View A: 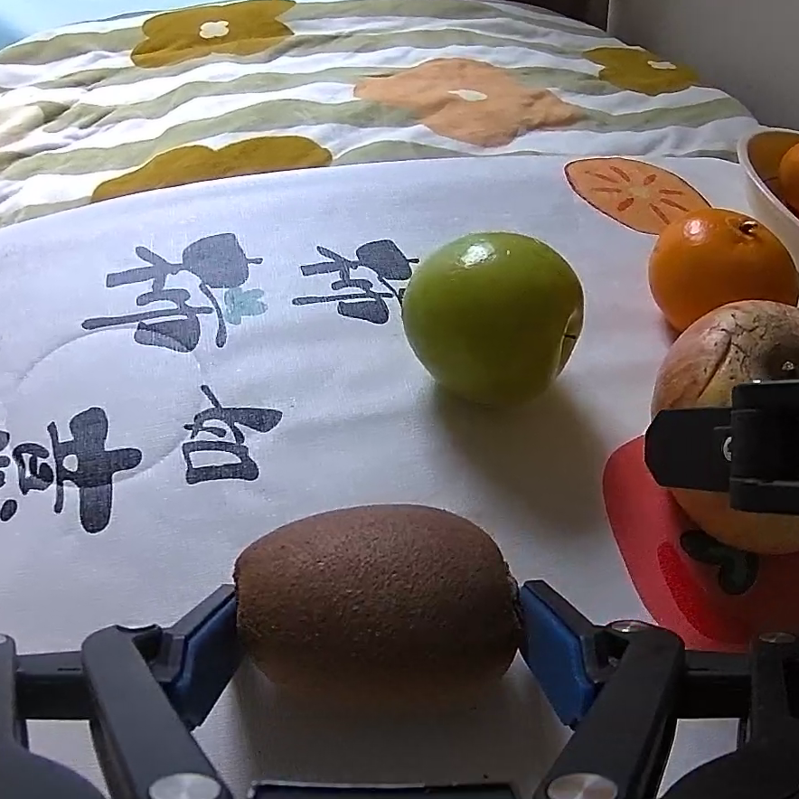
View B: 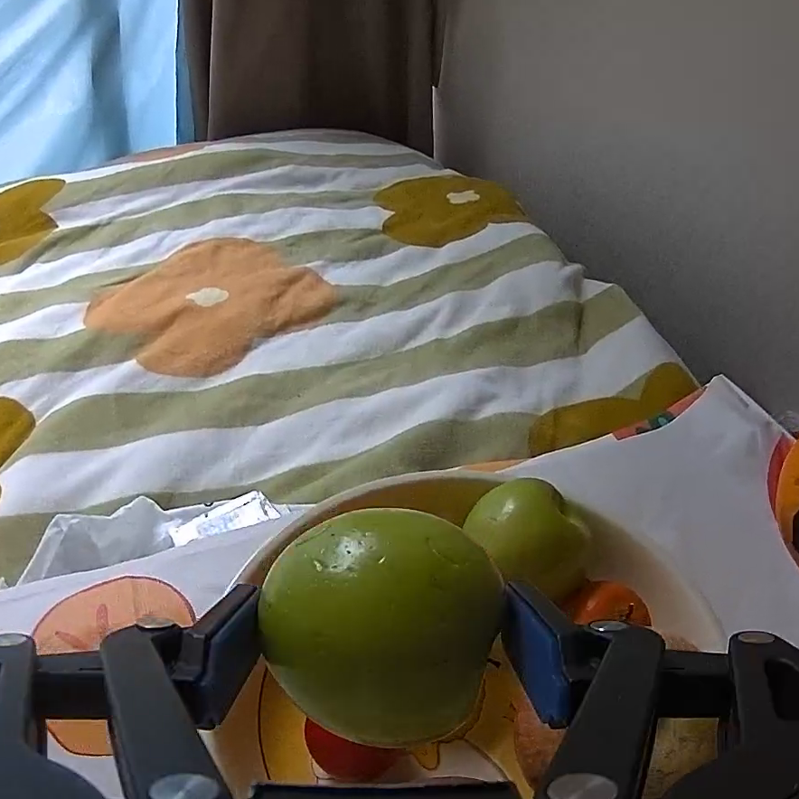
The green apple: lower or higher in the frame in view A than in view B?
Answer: higher
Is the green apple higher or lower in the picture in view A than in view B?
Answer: higher
